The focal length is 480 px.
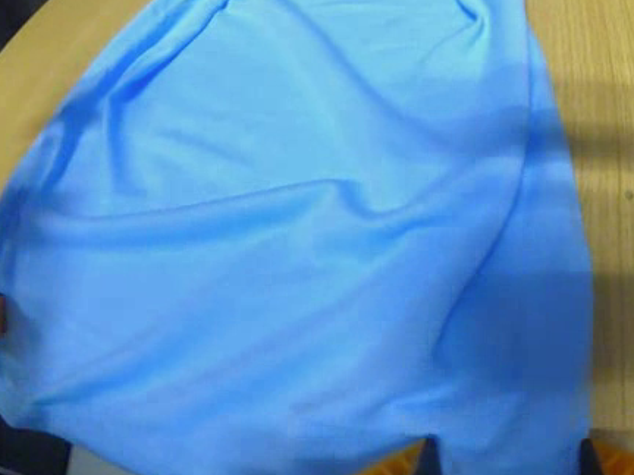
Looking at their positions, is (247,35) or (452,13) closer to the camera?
(452,13)

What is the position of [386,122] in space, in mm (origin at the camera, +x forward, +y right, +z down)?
(184, 26, -53)

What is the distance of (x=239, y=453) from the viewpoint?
0.150 meters

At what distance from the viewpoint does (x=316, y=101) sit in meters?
0.204

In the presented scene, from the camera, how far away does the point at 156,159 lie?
0.227m

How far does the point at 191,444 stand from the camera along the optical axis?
0.158 m

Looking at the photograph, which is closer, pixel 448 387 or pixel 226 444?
pixel 448 387

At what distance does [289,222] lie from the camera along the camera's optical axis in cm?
17.6

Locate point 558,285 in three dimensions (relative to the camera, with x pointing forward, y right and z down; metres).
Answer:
(0.130, 0.074, 0.017)

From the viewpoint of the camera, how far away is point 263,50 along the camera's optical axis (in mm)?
239

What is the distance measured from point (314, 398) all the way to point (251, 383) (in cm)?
2.4

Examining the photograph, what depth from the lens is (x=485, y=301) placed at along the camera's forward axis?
0.451 ft

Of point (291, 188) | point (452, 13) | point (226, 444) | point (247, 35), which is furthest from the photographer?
point (247, 35)

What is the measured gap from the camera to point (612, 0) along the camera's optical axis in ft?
0.603

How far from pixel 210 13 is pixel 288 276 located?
226 millimetres

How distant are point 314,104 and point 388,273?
9.9cm

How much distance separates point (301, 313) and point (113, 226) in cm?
11.4

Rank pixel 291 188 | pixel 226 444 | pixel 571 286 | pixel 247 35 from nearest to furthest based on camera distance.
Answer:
pixel 571 286 → pixel 226 444 → pixel 291 188 → pixel 247 35

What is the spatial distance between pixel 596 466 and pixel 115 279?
202mm

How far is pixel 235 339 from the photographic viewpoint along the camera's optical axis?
16.5 centimetres

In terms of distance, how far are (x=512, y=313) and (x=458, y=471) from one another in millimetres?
59

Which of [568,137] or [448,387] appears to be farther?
[568,137]

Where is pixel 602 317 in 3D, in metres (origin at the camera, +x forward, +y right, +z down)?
(0.123, 0.086, 0.029)
